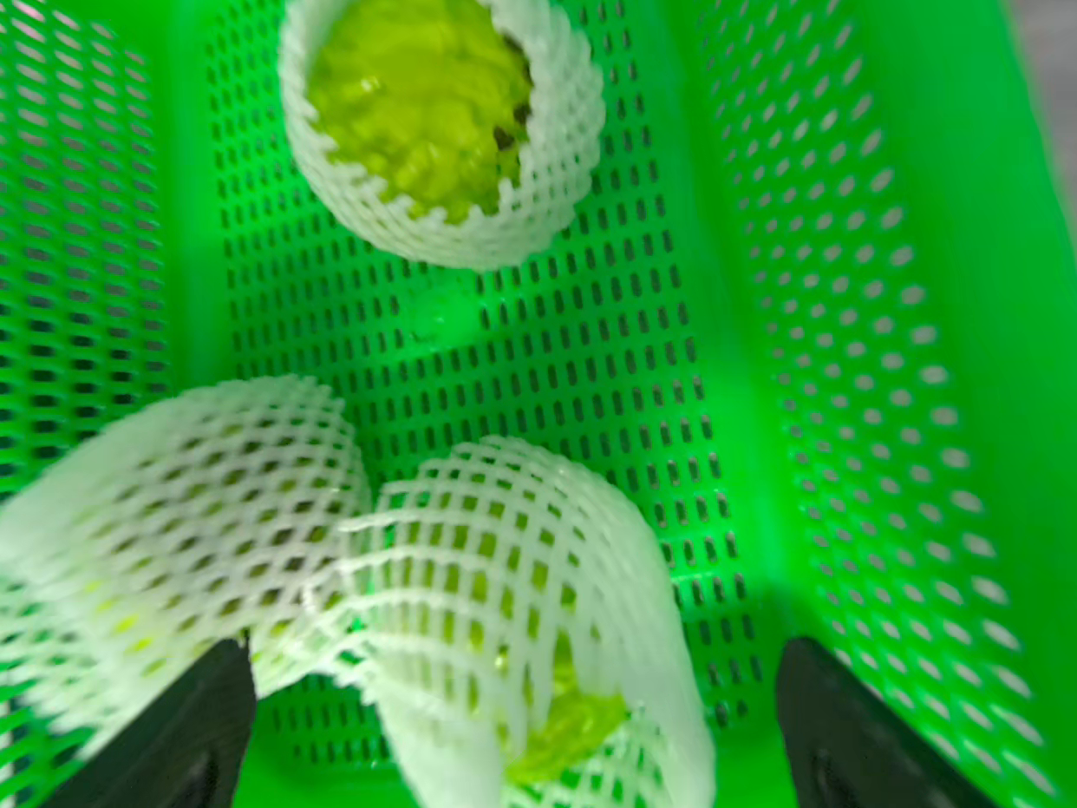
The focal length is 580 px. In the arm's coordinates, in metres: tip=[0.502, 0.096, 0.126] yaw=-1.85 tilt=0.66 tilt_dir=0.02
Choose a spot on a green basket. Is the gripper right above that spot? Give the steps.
Green basket: pixel (798, 332)
Going straight down, the gripper lands at: (532, 620)
Offset right in the image ≈ 0.066 m
Offset up in the image ≈ 0.063 m
Image right, in the arm's axes = (cos(yaw), sin(yaw)) = (cos(-1.85), sin(-1.85)) = (-0.276, -0.961)
Image up, in the arm's axes = (-sin(yaw), cos(yaw)) = (0.961, -0.276)
Move = offset right · image right + offset up · image up = 0.066 · (-0.276, -0.961) + 0.063 · (0.961, -0.276) = (0.042, -0.081) m
New position = tip + move = (0.502, 0.096) + (0.042, -0.081) = (0.544, 0.015) m
Distance to move = √(0.042² + (-0.081)²) = 0.091 m
Lined up (within 0.02 m)? 0.091 ≥ 0.02, so no
